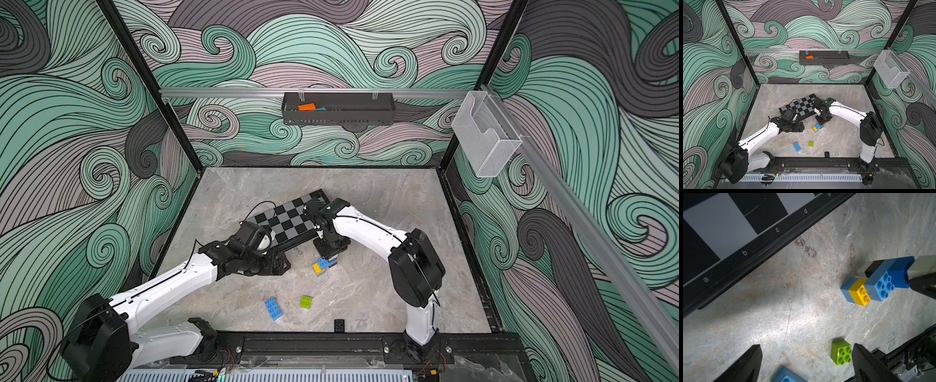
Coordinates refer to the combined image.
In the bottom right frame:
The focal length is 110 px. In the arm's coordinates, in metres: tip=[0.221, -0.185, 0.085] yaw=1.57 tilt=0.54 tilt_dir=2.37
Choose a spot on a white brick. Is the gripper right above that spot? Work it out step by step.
White brick: at (924, 266)
Where the gripper would land: (787, 319)
Offset right in the picture: about 0.166 m
Offset up in the picture: about 0.073 m
Picture right, in the arm's axes = (cos(yaw), sin(yaw)) = (cos(1.57), sin(1.57)) = (0.001, 1.000)
Picture up, in the arm's axes = (-sin(yaw), cos(yaw)) = (-1.000, 0.001)
Move = offset right * picture right + offset up * picture up = 0.166 * (0.001, 1.000) + 0.073 * (-1.000, 0.001) = (-0.073, 0.166) m
New position = tip + move = (0.221, -0.185) + (-0.073, 0.166) = (0.148, -0.019) m
Length of the move = sqrt((-0.073)^2 + 0.166^2) = 0.181 m
Lined up (within 0.02 m)? 0.181 >= 0.02, so no
